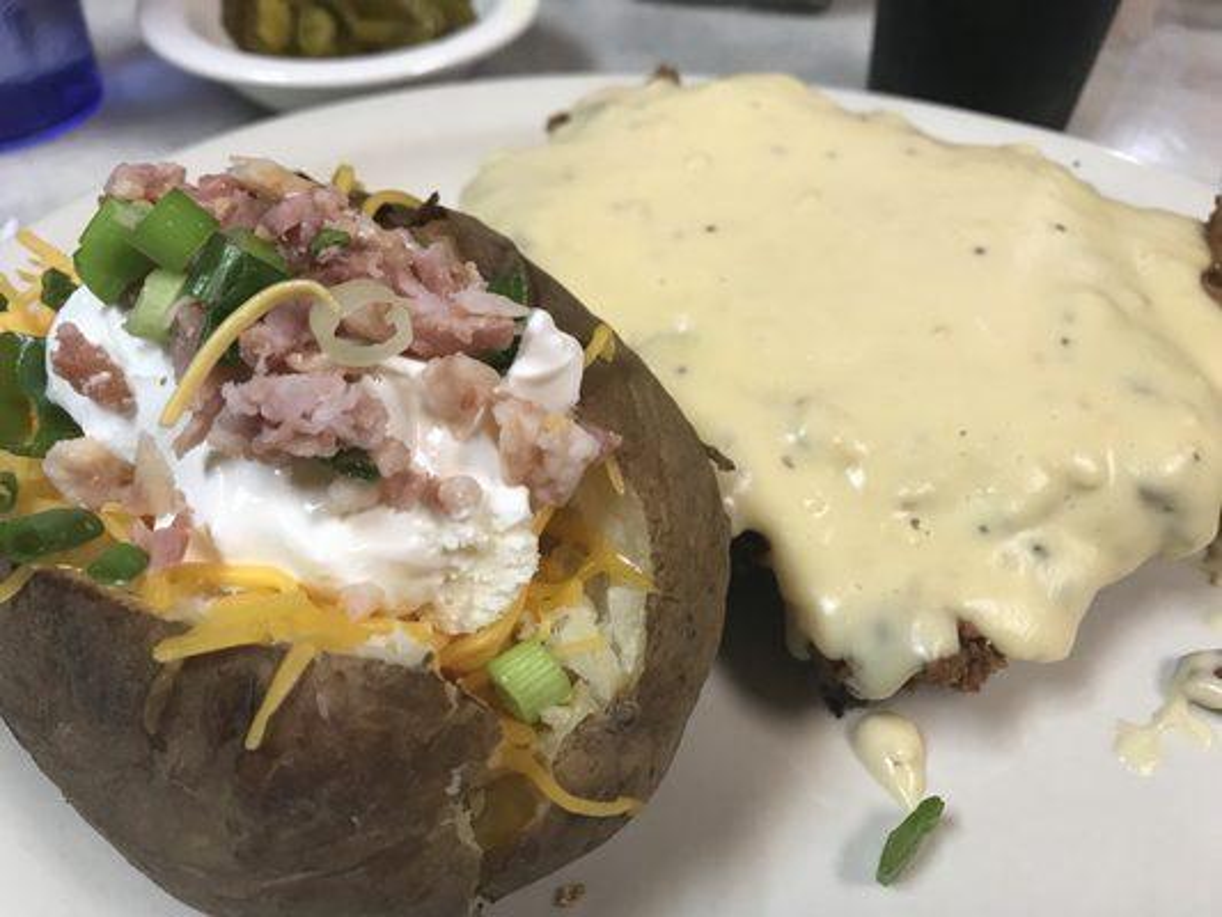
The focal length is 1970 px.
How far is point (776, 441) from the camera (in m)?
0.280
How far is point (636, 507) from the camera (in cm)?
24.3
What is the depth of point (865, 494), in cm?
27.7
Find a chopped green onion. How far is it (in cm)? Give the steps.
Pixel: (232, 276)
Endpoints: (200, 338), (267, 241)
Size in pixels = sqrt((267 - 200)**2 + (338 - 241)**2) = 118 px
Actual size ~ 1.3 cm
Depth = focal length * actual size / size in pixels = 1970 * 1.3 / 118 = 21.7 cm
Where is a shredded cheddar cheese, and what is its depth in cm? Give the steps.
Pixel: (264, 626)
Endpoints: (154, 647), (365, 629)
Size in pixels = sqrt((365 - 154)**2 + (647 - 629)**2) = 212 px
Actual size ~ 2.3 cm
Depth = focal length * actual size / size in pixels = 1970 * 2.3 / 212 = 21.4 cm
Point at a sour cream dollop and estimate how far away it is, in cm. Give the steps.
Pixel: (303, 505)
Endpoints: (51, 386), (537, 560)
Size in pixels = sqrt((537 - 51)**2 + (560 - 386)**2) = 516 px
Actual size ~ 5.8 cm
Depth = focal length * actual size / size in pixels = 1970 * 5.8 / 516 = 22.1 cm
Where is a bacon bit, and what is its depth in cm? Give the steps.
Pixel: (296, 418)
Endpoints: (216, 420), (386, 413)
Size in pixels = sqrt((386 - 216)**2 + (420 - 413)**2) = 170 px
Actual size ~ 1.9 cm
Depth = focal length * actual size / size in pixels = 1970 * 1.9 / 170 = 22.0 cm
